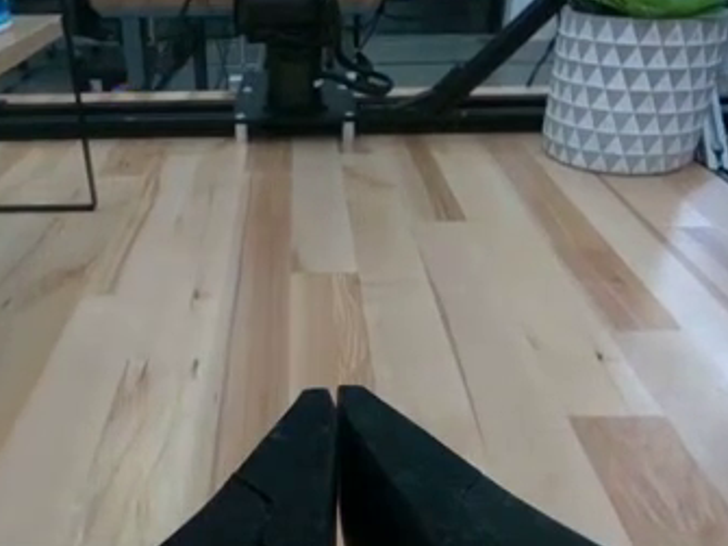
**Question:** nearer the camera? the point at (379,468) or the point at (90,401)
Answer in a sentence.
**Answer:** Out of the point at (379,468) and the point at (90,401), closest to the camera is the point at (379,468).

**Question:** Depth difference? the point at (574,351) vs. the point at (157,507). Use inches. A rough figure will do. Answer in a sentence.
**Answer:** The depth gap between the point at (157,507) and the farther point at (574,351) is 5 inches.

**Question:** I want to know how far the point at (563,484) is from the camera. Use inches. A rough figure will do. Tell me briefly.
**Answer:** The point at (563,484) is at a depth of 12 inches.

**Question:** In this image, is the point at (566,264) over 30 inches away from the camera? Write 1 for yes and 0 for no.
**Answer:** 0

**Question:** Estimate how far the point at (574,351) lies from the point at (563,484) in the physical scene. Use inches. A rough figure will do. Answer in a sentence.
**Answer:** The direct distance between the point at (563,484) and the point at (574,351) works out to 4 inches.

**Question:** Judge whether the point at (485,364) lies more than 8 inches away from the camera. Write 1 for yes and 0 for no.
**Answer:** 1

